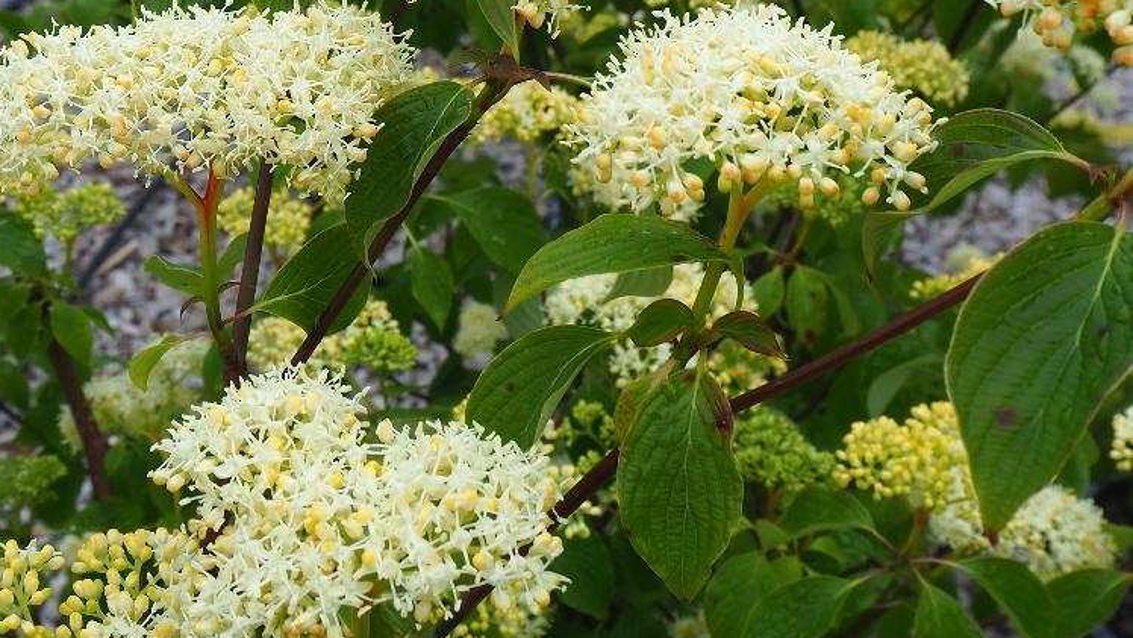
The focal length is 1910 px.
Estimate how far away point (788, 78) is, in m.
0.435
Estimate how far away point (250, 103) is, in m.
0.460
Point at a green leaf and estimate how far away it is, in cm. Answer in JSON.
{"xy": [1041, 358], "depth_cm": 38.7}
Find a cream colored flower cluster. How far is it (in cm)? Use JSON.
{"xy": [194, 96], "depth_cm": 46.0}
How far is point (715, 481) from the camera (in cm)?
42.6
